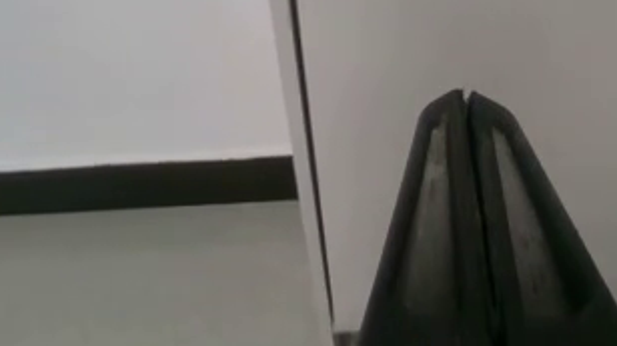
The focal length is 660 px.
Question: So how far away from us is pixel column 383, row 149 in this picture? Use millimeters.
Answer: 397mm

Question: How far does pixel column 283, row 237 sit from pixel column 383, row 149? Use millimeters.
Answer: 456mm

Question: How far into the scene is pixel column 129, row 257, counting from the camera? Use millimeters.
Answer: 841mm

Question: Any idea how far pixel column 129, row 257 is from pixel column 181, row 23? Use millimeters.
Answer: 305mm

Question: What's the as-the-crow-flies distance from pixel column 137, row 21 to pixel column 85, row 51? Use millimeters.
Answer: 70mm

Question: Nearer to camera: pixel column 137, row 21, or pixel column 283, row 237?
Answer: pixel column 137, row 21

